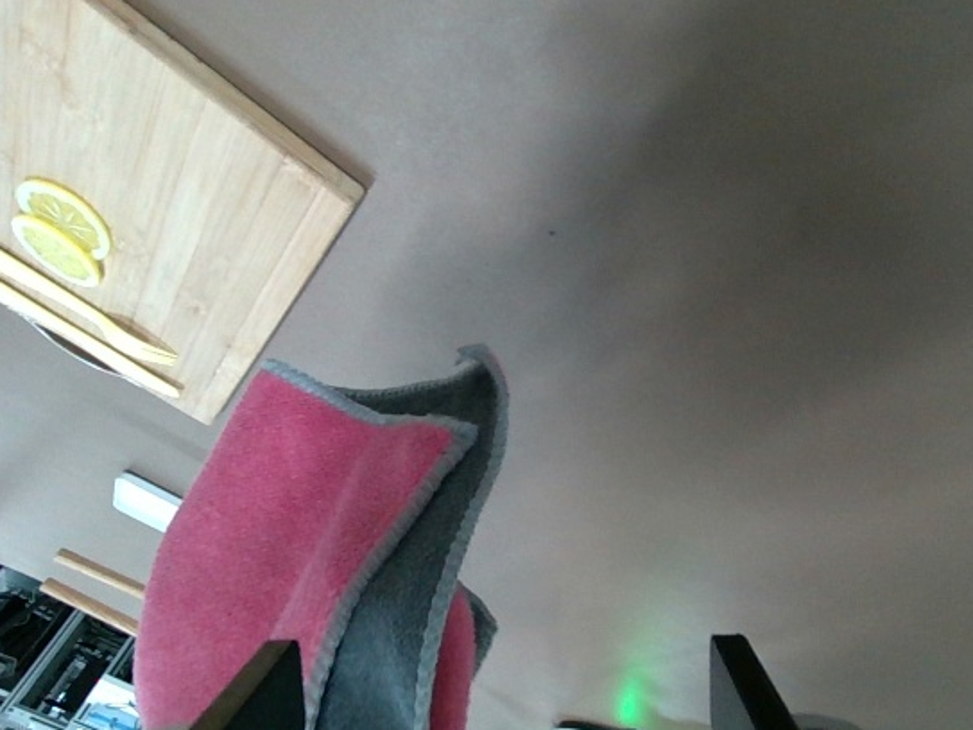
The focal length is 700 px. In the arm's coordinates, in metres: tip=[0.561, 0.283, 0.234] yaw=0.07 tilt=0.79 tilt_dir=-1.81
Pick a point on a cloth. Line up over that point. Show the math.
Cloth: pixel (321, 530)
Spot straight below the gripper: (682, 144)
Error right in the image ≈ -0.077 m
Error up in the image ≈ -0.036 m
Image right, in the arm's axes = (cos(yaw), sin(yaw)) = (cos(0.07), sin(0.07)) = (0.998, 0.070)
Image up, in the arm's axes = (-sin(yaw), cos(yaw)) = (-0.070, 0.998)
Move = error right · image right + error up · image up = -0.077 · (0.998, 0.070) + (-0.036) · (-0.070, 0.998) = (-0.074, -0.041) m
Target = tip + move = (0.561, 0.283) + (-0.074, -0.041) = (0.487, 0.242) m
Distance to move = √((-0.074)² + (-0.041)²) = 0.085 m
Already lined up (within 0.02 m)? 0.085 ≥ 0.02, so no
